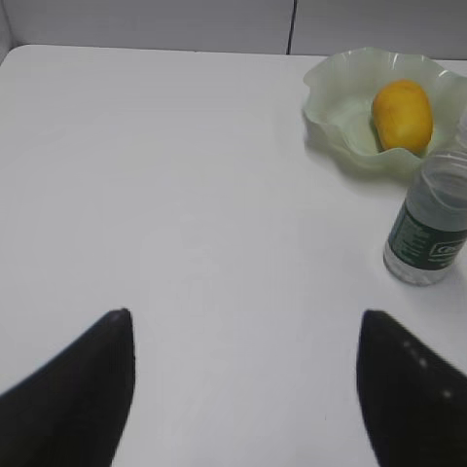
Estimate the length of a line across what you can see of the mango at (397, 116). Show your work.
Actual span ≈ 6.3 cm
Opposite edges: (373, 116), (432, 116)
Apparent span = 432 - 373 = 59 px
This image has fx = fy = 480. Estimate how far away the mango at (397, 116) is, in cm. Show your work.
Distance = focal length × actual span / apparent span = 480 × 6.3 / 59 = 51.3 cm
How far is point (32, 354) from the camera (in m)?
0.361
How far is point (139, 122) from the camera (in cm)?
56.6
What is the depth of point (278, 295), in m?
0.409
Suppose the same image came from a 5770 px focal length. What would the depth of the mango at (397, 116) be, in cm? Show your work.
Distance = focal length × actual span / apparent span = 5770 × 6.3 / 59 = 616.1 cm
